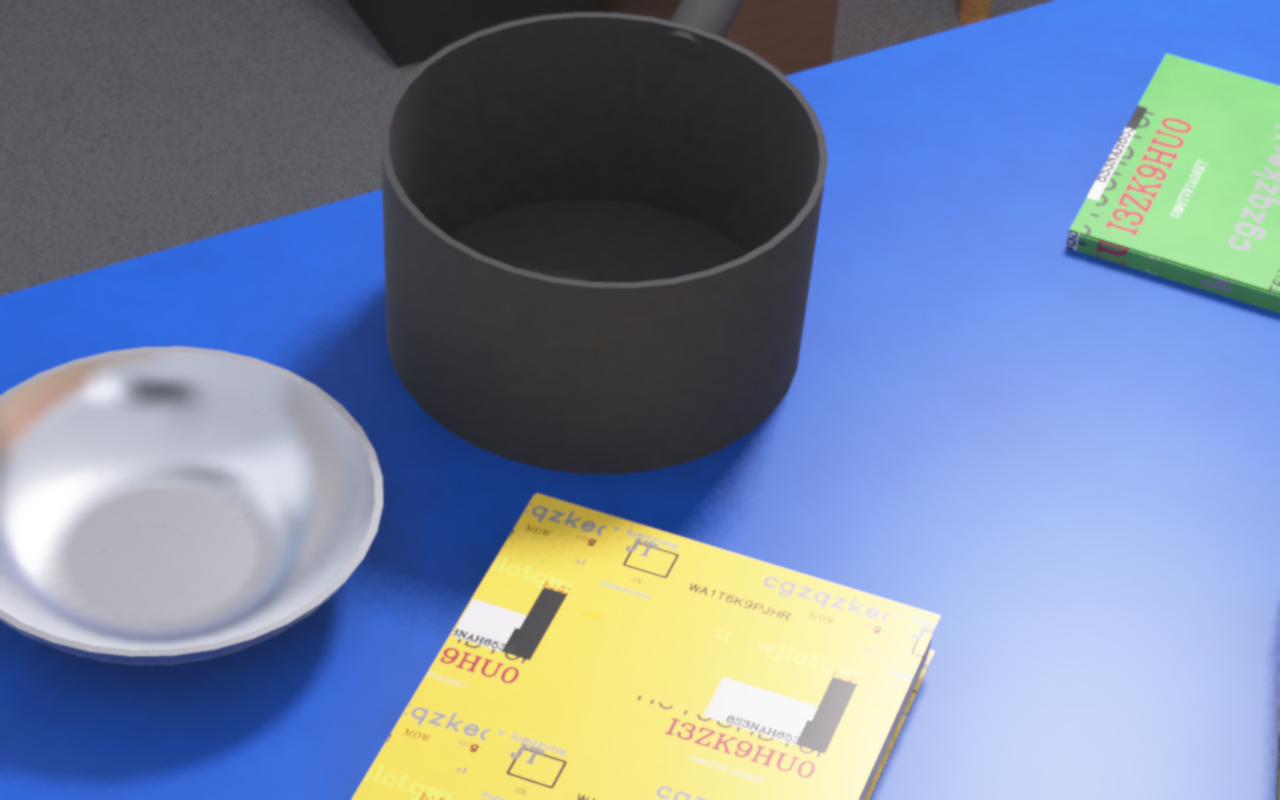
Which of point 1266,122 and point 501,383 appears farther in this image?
point 1266,122

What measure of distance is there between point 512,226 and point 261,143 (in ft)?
5.097

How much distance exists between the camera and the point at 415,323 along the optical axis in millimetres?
1296

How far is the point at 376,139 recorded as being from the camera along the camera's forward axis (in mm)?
2936

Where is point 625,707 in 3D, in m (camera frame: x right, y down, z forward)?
(-0.005, 0.107, 1.184)

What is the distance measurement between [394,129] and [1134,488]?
0.315 m

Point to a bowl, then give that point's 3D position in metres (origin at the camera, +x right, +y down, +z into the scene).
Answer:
(176, 503), at (-0.172, 0.038, 1.270)

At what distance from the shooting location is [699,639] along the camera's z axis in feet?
3.971

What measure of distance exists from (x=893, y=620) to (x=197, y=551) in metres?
0.256

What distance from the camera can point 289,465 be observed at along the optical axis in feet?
4.187

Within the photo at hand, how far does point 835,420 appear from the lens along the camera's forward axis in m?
1.329

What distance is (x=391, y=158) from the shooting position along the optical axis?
4.295 feet

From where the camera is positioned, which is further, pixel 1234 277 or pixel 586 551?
pixel 1234 277

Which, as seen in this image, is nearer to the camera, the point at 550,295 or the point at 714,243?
the point at 550,295

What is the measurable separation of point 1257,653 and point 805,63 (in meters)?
1.719

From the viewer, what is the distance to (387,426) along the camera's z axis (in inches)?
51.69

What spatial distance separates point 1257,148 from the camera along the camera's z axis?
4.782 feet

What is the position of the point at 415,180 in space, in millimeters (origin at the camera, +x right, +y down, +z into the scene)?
(-89, -87, 1351)
